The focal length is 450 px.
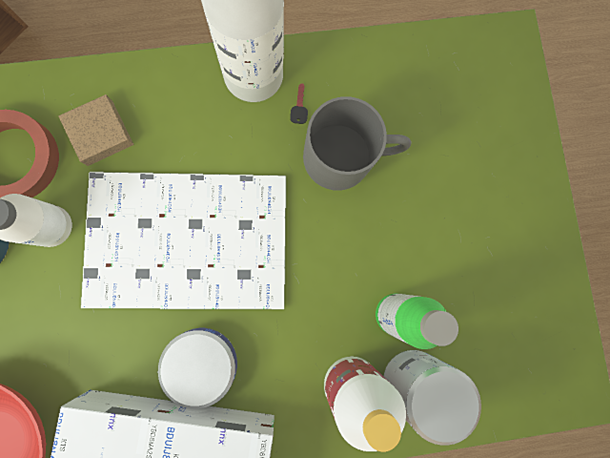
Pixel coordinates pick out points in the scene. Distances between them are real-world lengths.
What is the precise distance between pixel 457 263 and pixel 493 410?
181 mm

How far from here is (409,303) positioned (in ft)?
1.449

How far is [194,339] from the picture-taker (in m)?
0.503

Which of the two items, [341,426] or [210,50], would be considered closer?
[341,426]

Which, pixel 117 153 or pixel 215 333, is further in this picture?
pixel 117 153

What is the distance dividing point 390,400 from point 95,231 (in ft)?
1.248

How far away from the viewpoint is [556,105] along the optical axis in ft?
4.863

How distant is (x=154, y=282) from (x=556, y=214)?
1.661 ft

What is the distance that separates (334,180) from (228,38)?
0.611ft

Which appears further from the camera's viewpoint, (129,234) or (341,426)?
(129,234)

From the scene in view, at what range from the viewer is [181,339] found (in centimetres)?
50.3

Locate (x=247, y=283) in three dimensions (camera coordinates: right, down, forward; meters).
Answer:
(-0.069, 0.065, 0.538)

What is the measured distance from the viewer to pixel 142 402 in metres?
0.508

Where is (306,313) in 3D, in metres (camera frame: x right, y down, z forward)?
(0.002, 0.102, 0.547)

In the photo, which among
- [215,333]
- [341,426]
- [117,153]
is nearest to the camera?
[341,426]

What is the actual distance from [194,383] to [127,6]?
4.484 feet

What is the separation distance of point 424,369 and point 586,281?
27.6 centimetres

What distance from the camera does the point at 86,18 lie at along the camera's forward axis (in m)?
1.432

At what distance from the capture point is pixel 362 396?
1.344 ft

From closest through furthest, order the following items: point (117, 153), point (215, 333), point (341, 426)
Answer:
point (341, 426) → point (215, 333) → point (117, 153)

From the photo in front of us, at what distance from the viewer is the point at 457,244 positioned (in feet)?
1.858

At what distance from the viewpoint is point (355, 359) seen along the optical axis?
20.72 inches

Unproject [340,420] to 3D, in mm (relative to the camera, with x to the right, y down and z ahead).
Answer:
(33, 176, 417)
